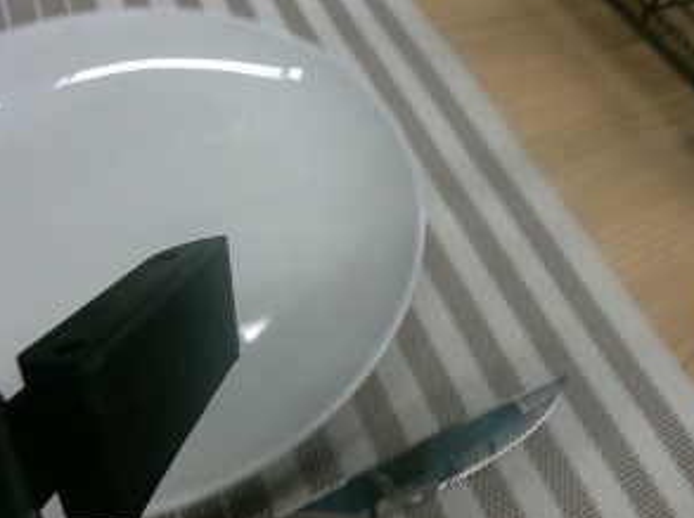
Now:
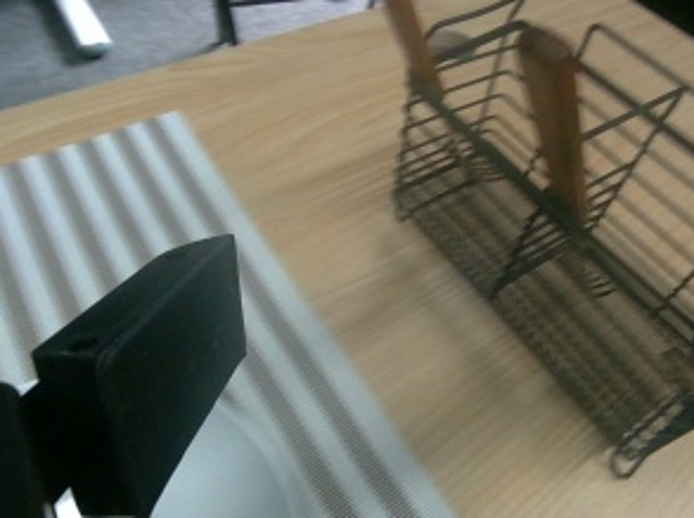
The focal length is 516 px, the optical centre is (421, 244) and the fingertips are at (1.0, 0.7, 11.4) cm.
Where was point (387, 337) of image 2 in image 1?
[512, 62]
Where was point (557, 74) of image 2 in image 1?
out of view
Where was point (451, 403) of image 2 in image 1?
[578, 130]
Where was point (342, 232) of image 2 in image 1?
out of view
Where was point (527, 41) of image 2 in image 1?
out of view
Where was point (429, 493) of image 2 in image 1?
[552, 199]
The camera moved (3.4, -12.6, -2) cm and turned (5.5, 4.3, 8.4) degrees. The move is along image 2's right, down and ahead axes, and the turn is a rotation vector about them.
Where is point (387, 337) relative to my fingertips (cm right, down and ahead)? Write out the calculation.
Same point in image 1: (512, 62)
Lens distortion: small
Without the rotation = (512, 62) rotated by (-5.5, -4.3, -8.4) degrees = (448, 109)
Parallax in y = 109 - 337 = -228 px
Pixels from centre = 109 - 244 = -135 px
Depth = (focal length * move down - pixels from centre * move ahead) / parallax = (516 * (-12.6) - (-135) * (-2)) / (-228) = (-6501.6 - 270) / (-228) = -6771.6 / (-228) = 29.7 cm
Right of the camera = (x - centre x) * depth / focal length = (387 - 421) * 29.7 / 516 = -2.0 cm
Down from the camera = (y - centre y) * depth / focal length = (337 - 244) * 29.7 / 516 = 5.4 cm
Offset = (right, down, depth) - fingertips = (-2.0, 5.4, 29.7) - (1.0, 0.7, 11.4) = (-3.0, 4.7, 18.3) cm
Between the fingers? no
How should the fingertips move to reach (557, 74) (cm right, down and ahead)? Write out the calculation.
Same point in image 1: out of view, so can't triangulate
Depth by eye: about 13.4 cm
Right of the camera = (x - centre x) * depth / focal length = (557 - 421) * 13.4 / 516 = 3.5 cm
Down from the camera = (y - centre y) * depth / focal length = (74 - 244) * 13.4 / 516 = -4.4 cm
Offset = (right, down, depth) - fingertips = (3.5, -4.4, 13.4) - (1.0, 0.7, 11.4) = (2.5, -5.1, 2.0) cm
Between the fingers? no
